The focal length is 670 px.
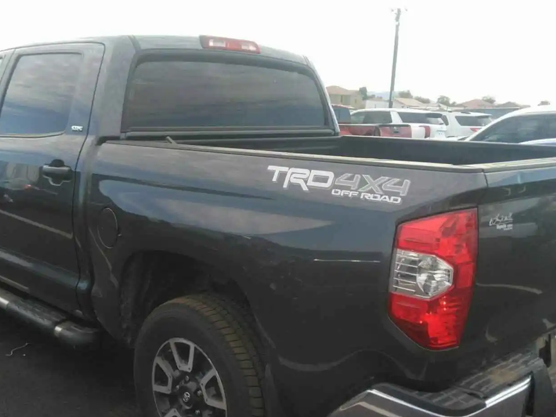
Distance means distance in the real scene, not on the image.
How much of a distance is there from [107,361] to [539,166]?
312 centimetres

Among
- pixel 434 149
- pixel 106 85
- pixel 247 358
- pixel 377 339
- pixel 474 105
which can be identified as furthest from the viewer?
pixel 474 105

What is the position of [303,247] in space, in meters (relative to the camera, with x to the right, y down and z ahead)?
(0.09, 0.14, 2.37)

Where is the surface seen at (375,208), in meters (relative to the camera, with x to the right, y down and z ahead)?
(0.32, 0.00, 2.22)

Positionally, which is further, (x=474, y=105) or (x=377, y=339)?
(x=474, y=105)

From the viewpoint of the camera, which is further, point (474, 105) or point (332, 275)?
point (474, 105)

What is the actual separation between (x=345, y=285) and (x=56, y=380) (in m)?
2.55

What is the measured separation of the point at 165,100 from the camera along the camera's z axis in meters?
3.62

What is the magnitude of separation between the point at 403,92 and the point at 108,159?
72472 millimetres

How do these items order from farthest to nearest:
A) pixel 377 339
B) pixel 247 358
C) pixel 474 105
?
pixel 474 105
pixel 247 358
pixel 377 339

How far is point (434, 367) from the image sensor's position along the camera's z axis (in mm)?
2183

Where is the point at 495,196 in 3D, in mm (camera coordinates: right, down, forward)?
(702, -38, 2182)

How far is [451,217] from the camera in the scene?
211cm

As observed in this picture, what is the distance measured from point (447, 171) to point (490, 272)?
1.26 feet

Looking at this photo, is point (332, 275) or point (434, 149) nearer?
point (332, 275)

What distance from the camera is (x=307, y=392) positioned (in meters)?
2.45

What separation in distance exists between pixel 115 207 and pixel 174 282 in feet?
1.53

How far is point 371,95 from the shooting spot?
60036 millimetres

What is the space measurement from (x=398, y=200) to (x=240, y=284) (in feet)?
2.54

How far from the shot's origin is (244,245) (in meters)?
2.56

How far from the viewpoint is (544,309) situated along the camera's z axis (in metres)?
2.59

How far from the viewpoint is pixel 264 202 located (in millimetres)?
2533

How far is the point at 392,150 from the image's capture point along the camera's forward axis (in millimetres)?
4393
